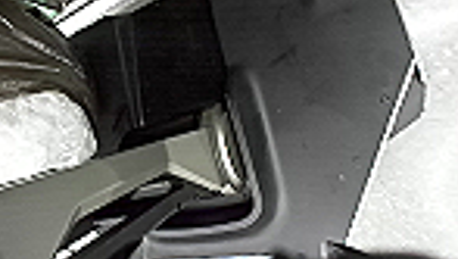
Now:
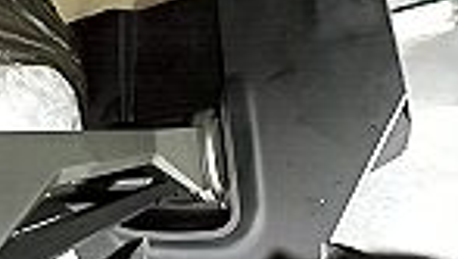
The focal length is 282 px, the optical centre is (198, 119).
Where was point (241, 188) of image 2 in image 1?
[259, 177]
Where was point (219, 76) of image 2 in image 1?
[221, 68]
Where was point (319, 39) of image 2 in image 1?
[317, 14]
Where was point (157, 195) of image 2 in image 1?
[177, 200]
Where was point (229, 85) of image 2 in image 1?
[232, 76]
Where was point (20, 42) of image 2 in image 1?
[23, 68]
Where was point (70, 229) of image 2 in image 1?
[99, 249]
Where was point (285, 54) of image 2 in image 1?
[284, 35]
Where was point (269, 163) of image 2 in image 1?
[283, 148]
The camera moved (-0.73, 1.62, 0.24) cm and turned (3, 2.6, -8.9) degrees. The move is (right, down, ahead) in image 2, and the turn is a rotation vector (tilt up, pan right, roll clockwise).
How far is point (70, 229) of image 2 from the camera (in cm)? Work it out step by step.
Same point in image 1: (99, 249)
Lens distortion: small
With the camera's turn undone = (99, 249) rotated by (-3, -2.6, 8.9) degrees = (61, 251)
Disparity in y = 251 - 229 = 22 px
Pixels from centre = 251 - 119 = 132 px
Depth = (focal length · move down - pixels from centre · move ahead) / disparity = (282 · 1.62 - 132 · 0.24) / 22 = (456.84 - 31.68) / 22 = 425.16 / 22 = 19.3 cm
